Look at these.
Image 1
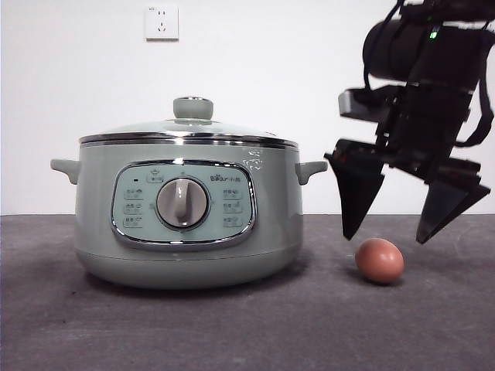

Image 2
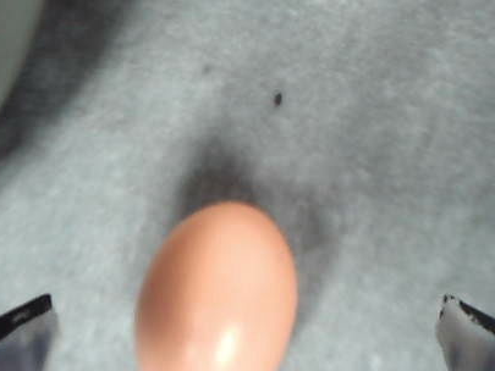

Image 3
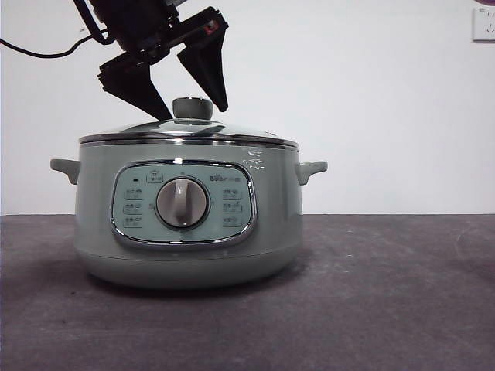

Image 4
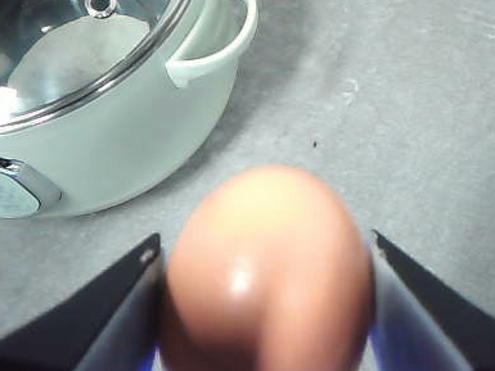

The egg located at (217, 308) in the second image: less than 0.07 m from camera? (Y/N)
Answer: N
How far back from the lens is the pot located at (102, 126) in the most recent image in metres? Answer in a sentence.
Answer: Measured from the camera, the pot located at (102, 126) in the most recent image is 0.320 m away.
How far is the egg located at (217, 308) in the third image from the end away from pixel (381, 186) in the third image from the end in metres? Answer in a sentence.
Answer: The egg located at (217, 308) in the third image from the end and pixel (381, 186) in the third image from the end are 0.066 m apart.
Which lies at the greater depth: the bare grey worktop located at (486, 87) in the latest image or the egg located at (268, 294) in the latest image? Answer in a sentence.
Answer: In terms of distance to the camera, between the bare grey worktop located at (486, 87) in the latest image and the egg located at (268, 294) in the latest image the larger belongs to the bare grey worktop.
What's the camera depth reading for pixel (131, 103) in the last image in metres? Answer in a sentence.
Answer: Pixel (131, 103) in the last image has a depth from the camera of 0.320 m.
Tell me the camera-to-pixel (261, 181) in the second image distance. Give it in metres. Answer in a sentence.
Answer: The camera is separated from pixel (261, 181) in the second image by 0.173 m.
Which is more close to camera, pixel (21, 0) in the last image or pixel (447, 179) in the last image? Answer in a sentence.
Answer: Pixel (21, 0) in the last image and pixel (447, 179) in the last image differ in depth, and the closer of them is pixel (447, 179) in the last image.
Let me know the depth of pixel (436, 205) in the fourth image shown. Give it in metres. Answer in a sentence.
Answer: From the lens, pixel (436, 205) in the fourth image shown is about 0.390 m away.
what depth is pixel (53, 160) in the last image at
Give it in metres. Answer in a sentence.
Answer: The z-distance from the camera to pixel (53, 160) in the last image is 0.327 m.
